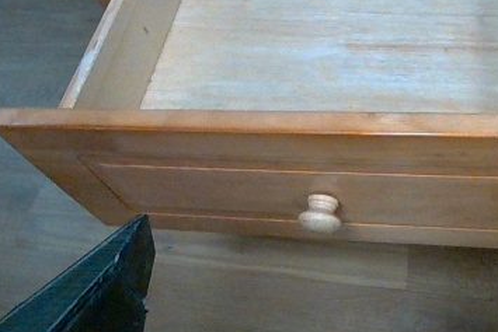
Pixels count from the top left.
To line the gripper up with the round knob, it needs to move 0.4 inches to the left.
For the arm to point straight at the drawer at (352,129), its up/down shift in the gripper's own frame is 3.3 inches down.
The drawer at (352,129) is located 7.2 inches from the end effector's fingertips.
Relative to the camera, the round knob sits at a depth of 13.2 inches.
